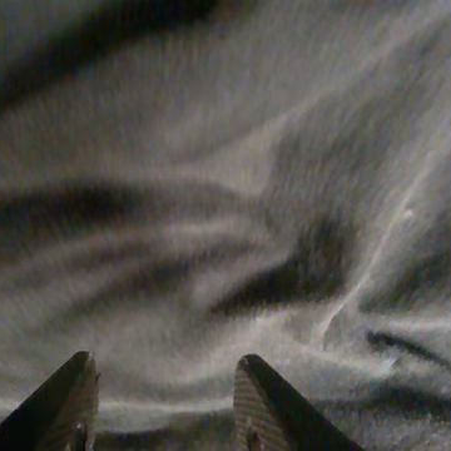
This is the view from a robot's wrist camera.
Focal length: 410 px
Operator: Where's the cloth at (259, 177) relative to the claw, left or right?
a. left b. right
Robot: b
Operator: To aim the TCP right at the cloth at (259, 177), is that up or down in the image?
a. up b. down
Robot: a
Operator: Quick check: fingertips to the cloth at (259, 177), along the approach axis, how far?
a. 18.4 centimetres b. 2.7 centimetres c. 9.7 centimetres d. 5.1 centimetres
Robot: b
